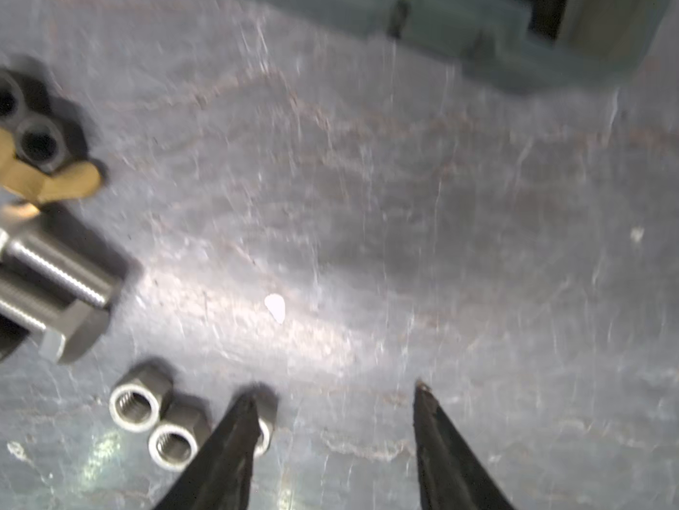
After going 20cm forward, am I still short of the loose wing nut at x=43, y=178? Nope.
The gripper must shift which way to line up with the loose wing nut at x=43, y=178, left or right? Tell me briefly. From the hand's current position, the loose wing nut at x=43, y=178 is to the left.
